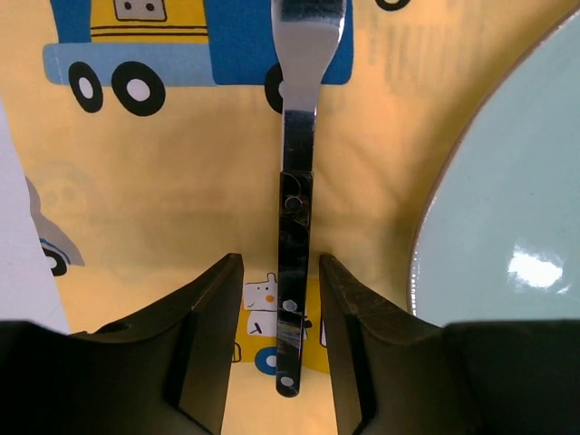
- Sideways move to line up with the fork, please. Tell me briefly.
- Close to 0.4 inches right.
- How much farther forward along the approach axis is the fork than the fingertips? Tell me briefly.
- 1.4 inches from the fingertips.
- Figure out the distance from the fingertips to the plate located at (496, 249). Tell me briefly.
- About 3.2 inches.
